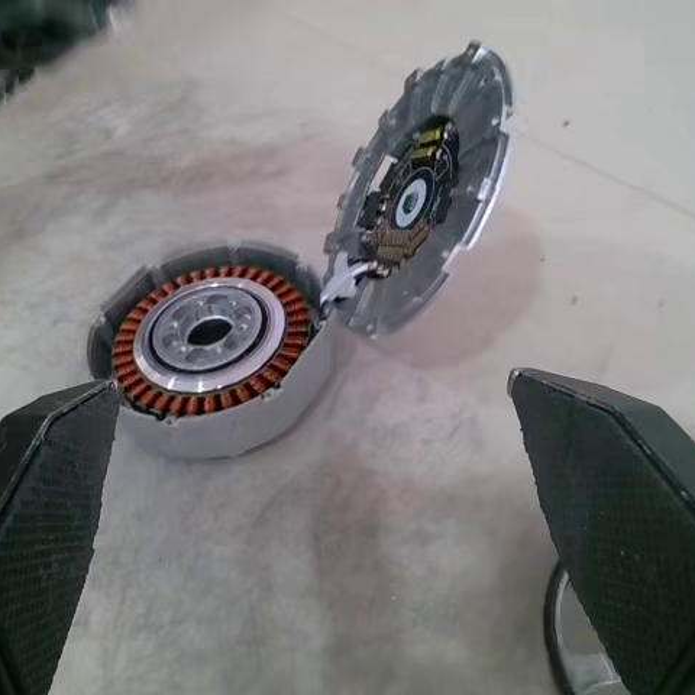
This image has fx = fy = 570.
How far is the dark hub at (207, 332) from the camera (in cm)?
22.8
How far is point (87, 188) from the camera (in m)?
0.365
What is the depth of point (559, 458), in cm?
8.6
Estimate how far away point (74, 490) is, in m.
0.079
